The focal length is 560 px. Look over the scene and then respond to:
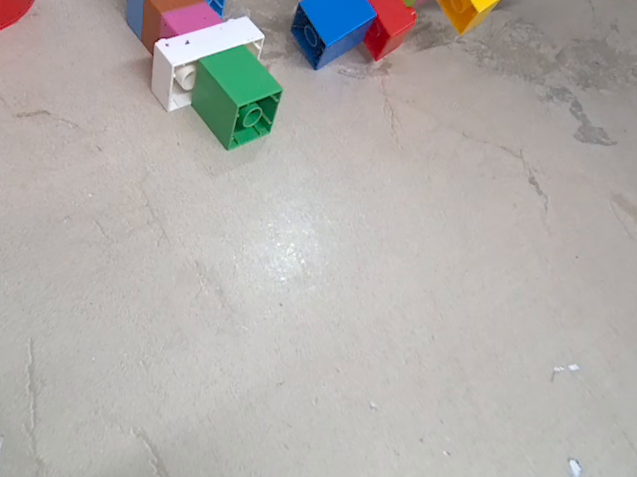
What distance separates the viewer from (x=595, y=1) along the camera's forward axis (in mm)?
543

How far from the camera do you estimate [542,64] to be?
0.46 meters

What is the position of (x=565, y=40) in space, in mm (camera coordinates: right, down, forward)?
(195, -149, 486)

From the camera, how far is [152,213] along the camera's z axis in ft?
0.90

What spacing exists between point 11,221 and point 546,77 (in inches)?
15.10

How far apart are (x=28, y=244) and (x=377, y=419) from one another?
0.17 m

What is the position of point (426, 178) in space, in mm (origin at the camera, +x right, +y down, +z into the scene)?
(61, -33, 345)

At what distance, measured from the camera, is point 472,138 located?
379mm

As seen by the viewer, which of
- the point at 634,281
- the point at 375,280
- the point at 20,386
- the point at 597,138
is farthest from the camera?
the point at 597,138

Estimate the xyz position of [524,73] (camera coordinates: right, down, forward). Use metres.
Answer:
(0.148, -0.114, 0.440)

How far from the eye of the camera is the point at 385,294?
0.952ft

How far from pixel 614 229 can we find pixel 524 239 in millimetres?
69

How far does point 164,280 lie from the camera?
0.835 feet

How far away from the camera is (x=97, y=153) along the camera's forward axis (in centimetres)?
28.2

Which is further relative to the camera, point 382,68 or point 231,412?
point 382,68

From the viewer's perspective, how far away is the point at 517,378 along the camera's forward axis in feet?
0.94

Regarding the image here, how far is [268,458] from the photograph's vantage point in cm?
22.6

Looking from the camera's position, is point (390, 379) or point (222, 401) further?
point (390, 379)

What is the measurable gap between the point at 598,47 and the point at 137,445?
46.6 centimetres

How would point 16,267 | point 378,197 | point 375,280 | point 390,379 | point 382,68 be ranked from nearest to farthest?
point 16,267 → point 390,379 → point 375,280 → point 378,197 → point 382,68

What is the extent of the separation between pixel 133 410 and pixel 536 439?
184mm

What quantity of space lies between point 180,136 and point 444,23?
24.3 cm
